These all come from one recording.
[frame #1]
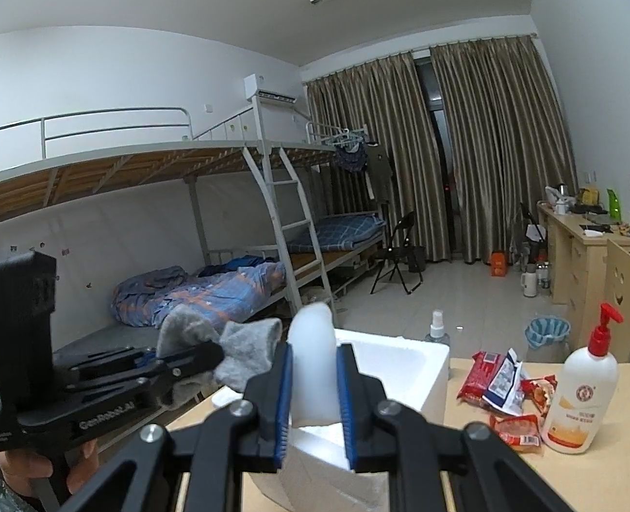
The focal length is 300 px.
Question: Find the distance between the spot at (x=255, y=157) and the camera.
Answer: 2.11 metres

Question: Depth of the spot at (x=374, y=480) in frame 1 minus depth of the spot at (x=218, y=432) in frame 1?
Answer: 0.08 metres

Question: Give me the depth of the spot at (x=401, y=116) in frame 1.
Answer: 3.34 metres

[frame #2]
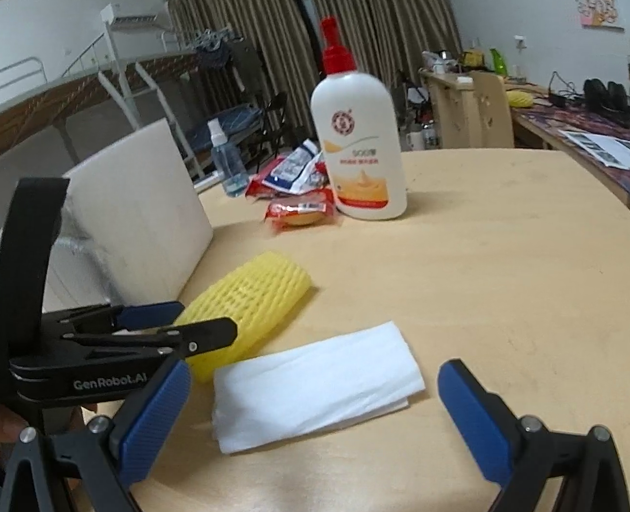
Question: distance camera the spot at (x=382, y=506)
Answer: 0.10 metres

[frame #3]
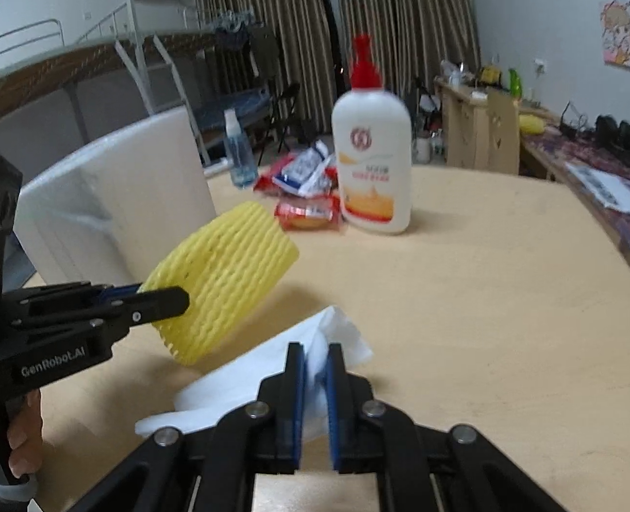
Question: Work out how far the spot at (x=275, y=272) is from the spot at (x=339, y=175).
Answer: 0.15 metres

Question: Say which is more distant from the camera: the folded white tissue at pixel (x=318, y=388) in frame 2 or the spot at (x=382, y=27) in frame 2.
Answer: The spot at (x=382, y=27) in frame 2

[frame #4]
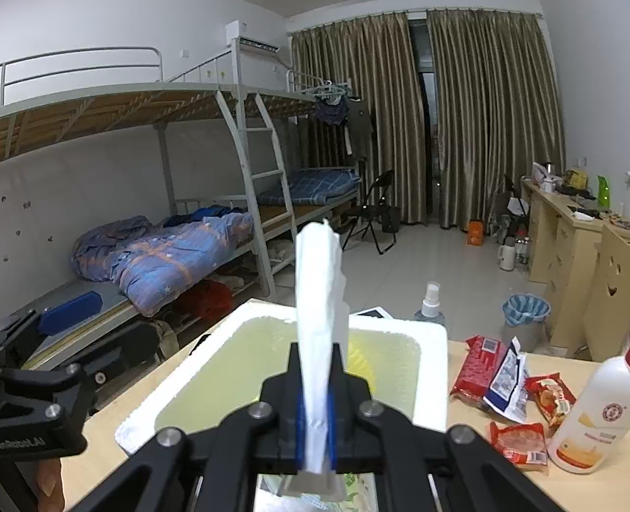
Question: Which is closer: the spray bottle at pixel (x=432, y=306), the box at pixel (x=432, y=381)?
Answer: The box

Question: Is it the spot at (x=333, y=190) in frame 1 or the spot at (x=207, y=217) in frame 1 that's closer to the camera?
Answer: The spot at (x=207, y=217) in frame 1

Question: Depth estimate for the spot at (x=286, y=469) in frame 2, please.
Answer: 0.13 metres

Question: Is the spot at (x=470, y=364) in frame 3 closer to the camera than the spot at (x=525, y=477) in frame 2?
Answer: No

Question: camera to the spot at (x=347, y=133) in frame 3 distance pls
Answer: 0.26 metres

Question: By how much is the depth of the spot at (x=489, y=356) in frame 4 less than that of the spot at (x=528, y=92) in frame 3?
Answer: 1.11 metres

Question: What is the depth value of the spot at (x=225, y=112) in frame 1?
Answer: 2.89 metres

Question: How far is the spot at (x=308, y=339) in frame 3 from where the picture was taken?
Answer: 0.12 metres

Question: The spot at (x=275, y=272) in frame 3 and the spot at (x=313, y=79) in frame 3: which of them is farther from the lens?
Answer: The spot at (x=313, y=79) in frame 3

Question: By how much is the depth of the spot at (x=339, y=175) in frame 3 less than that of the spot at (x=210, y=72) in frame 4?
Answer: 2.21 metres

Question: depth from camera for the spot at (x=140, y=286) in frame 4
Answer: 1.17 metres

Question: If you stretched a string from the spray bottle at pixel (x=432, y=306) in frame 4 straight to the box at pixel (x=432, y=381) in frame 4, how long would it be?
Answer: 0.20 metres

